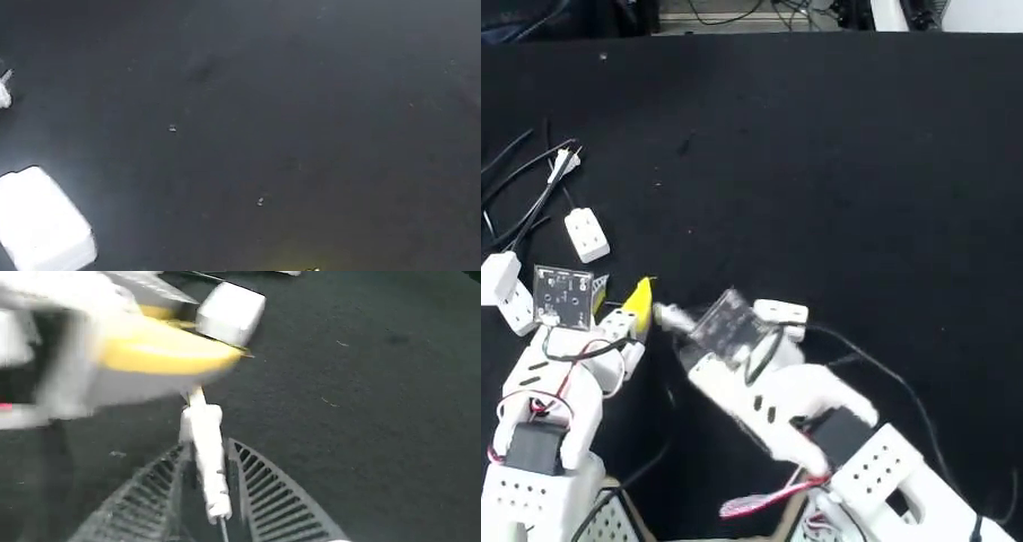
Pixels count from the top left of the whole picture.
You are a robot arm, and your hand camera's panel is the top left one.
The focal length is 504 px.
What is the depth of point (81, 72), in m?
0.30
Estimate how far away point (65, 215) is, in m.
0.20
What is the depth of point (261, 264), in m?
0.22
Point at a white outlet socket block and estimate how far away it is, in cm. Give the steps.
Location: (38, 228)
Edge pixels: (2, 246), (72, 203)
Size in pixels = sqrt((72 - 2)^2 + (246 - 203)^2) = 82 px
Actual size ≈ 3.2 cm
Depth = focal length * actual size / size in pixels = 504 * 3.2 / 82 = 19.7 cm
